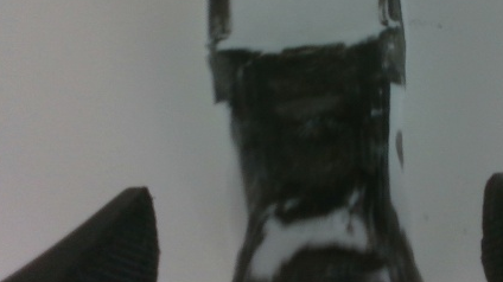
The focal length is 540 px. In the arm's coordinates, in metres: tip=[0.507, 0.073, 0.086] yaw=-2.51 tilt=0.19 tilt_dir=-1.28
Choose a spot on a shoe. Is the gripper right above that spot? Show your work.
Shoe: at (306, 96)
Spot straight below the gripper: (320, 208)
Offset right in the picture: about -0.002 m
Offset up in the picture: about 0.026 m
Picture right, in the arm's axes = (cos(yaw), sin(yaw)) = (cos(-2.51), sin(-2.51)) = (-0.807, -0.590)
Picture up, in the arm's axes = (-sin(yaw), cos(yaw)) = (0.590, -0.807)
Move = offset right * picture right + offset up * picture up = -0.002 * (-0.807, -0.590) + 0.026 * (0.590, -0.807) = (0.017, -0.020) m
Target = tip + move = (0.507, 0.073) + (0.017, -0.020) = (0.524, 0.053) m
Distance to move = sqrt(0.017^2 + (-0.020)^2) = 0.026 m
Lined up (within 0.02 m)? 0.026 >= 0.02, so no
